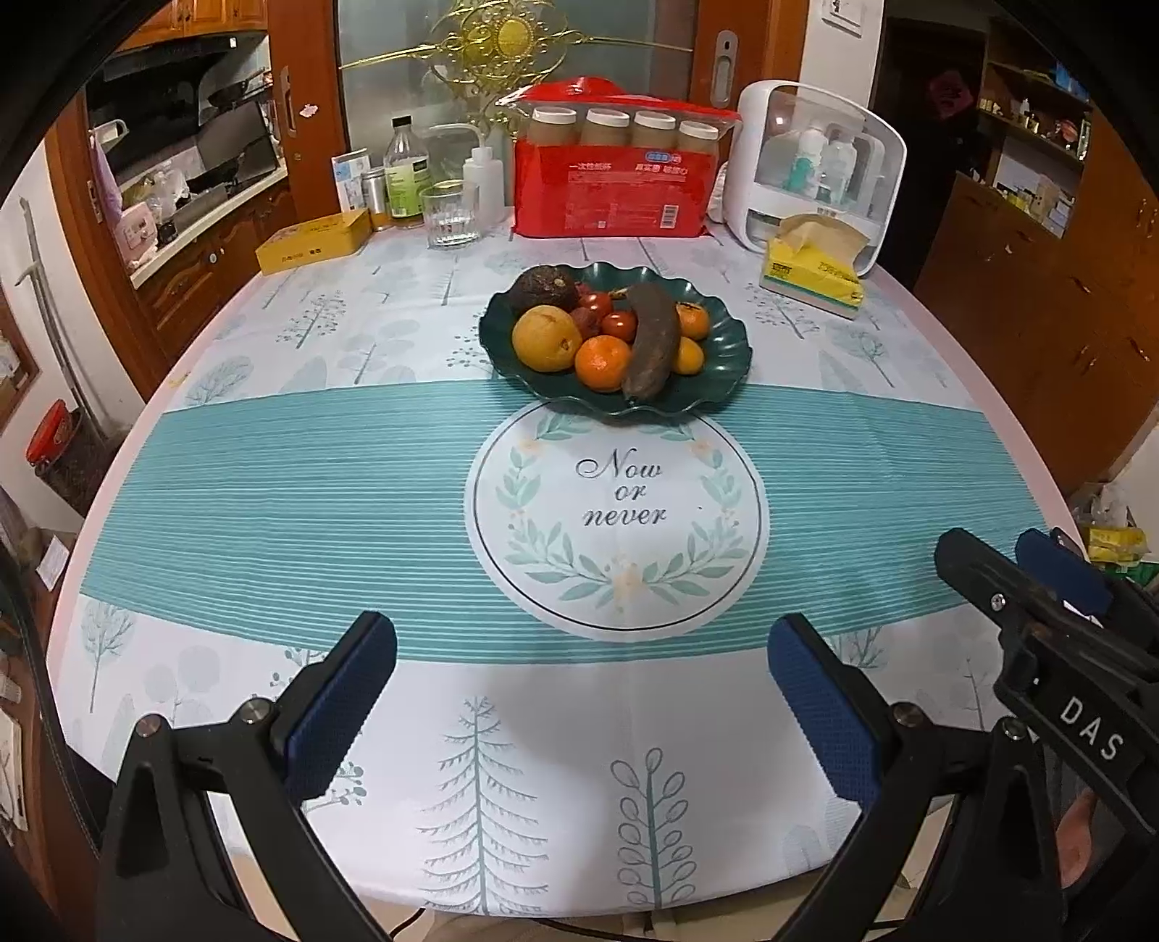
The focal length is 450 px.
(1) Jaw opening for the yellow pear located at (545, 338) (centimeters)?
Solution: That'd be about 5.3 cm.
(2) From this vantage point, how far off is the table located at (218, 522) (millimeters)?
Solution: I'd say 261 mm.
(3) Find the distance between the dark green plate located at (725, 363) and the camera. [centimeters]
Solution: 36.0 cm from the camera.
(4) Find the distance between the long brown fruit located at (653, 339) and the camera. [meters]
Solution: It's about 0.308 m away.
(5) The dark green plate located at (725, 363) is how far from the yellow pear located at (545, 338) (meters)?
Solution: Somewhere around 0.157 m.
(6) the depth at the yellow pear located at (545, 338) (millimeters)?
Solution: 322 mm, roughly.
